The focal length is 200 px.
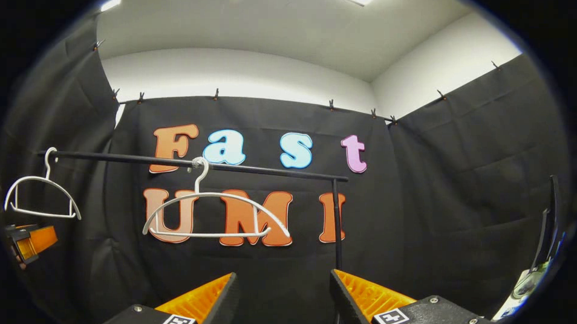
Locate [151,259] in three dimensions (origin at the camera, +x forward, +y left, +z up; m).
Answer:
(0.732, 0.753, -0.584)

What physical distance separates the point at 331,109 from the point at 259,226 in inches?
38.58

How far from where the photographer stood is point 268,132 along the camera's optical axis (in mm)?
1117

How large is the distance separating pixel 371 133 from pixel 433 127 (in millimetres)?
484

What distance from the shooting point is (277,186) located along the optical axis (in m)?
1.042

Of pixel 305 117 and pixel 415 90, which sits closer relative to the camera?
pixel 305 117

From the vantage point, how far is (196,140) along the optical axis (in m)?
1.006

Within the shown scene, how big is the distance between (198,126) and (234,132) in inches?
9.03

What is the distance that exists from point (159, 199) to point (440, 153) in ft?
5.626

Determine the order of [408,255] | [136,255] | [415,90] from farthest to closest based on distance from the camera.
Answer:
[415,90]
[408,255]
[136,255]

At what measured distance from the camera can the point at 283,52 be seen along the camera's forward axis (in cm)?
196.0

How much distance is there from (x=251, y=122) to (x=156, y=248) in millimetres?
988

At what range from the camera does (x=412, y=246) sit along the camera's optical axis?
0.989 meters

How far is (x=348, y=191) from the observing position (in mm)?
1103

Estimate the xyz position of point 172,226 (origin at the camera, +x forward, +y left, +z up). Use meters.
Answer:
(0.841, 0.617, -0.378)

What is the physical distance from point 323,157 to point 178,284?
3.974 ft

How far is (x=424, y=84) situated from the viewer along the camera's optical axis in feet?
4.940

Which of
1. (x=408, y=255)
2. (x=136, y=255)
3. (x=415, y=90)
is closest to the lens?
(x=136, y=255)

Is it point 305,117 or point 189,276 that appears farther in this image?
point 305,117

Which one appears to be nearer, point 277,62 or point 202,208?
point 202,208

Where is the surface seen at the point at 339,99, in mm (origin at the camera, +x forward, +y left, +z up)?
(1960, -555, 780)

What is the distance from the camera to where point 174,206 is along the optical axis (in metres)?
0.879

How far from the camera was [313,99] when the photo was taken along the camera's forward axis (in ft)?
6.055
